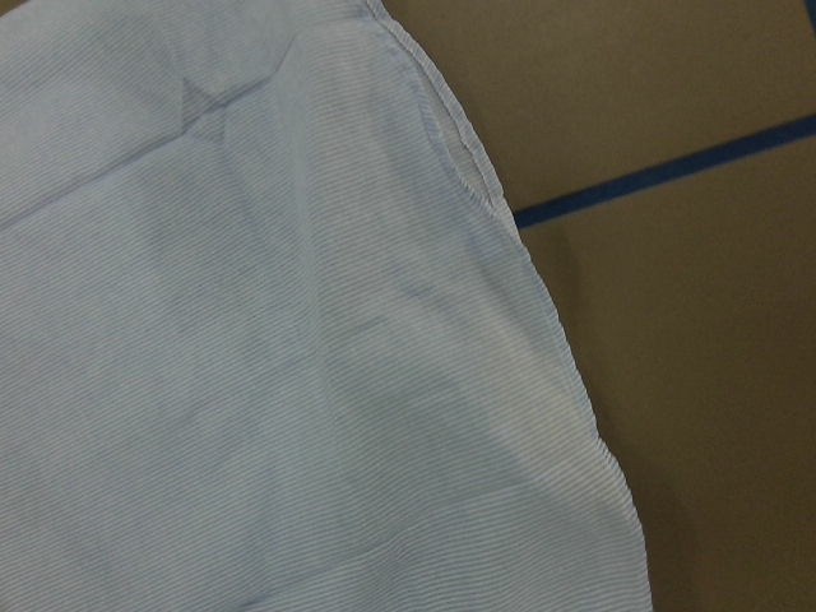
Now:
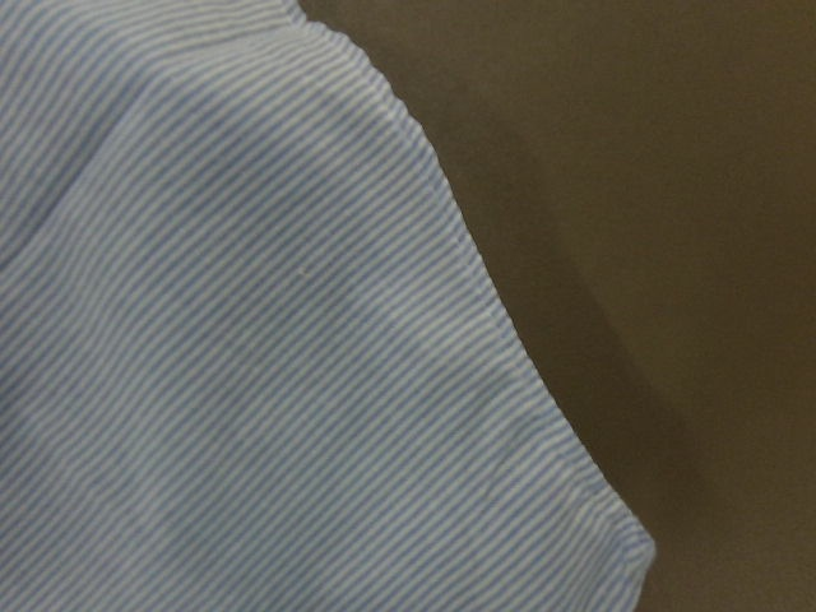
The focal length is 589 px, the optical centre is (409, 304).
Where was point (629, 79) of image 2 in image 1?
[762, 527]
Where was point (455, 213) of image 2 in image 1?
[642, 572]
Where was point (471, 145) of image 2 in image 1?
[662, 529]
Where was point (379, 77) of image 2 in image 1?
[627, 496]
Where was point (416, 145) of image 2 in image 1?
[634, 536]
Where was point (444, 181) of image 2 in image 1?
[642, 555]
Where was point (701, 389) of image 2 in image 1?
out of view
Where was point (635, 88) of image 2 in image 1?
[763, 532]
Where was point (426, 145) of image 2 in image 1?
[639, 536]
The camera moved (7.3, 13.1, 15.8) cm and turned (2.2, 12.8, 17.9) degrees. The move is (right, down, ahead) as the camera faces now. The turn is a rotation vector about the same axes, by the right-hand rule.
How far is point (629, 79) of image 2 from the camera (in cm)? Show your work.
Same point in image 1: (762, 527)
Lens distortion: small
With the camera's turn undone = (762, 527) rotated by (-2.2, -12.8, -17.9) degrees = (654, 438)
Disparity in y = 438 − 79 = 359 px
Pixels from centre = 438 − 304 = 134 px
Depth = (focal length × move down − pixels from centre × move ahead) ÷ disparity = (589 × 13.1 − 134 × 15.8) ÷ 359 = (7715.9 − 2117.2) ÷ 359 = 5598.7 ÷ 359 = 15.6 cm
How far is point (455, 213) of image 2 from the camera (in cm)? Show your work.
Same point in image 1: (642, 572)
Lens distortion: small
With the camera's turn undone = (642, 572) rotated by (-2.2, -12.8, -17.9) degrees = (573, 518)
Disparity in y = 518 − 213 = 305 px
Pixels from centre = 518 − 304 = 214 px
Depth = (focal length × move down − pixels from centre × move ahead) ÷ disparity = (589 × 13.1 − 214 × 15.8) ÷ 305 = (7715.9 − 3381.2) ÷ 305 = 4334.7 ÷ 305 = 14.2 cm
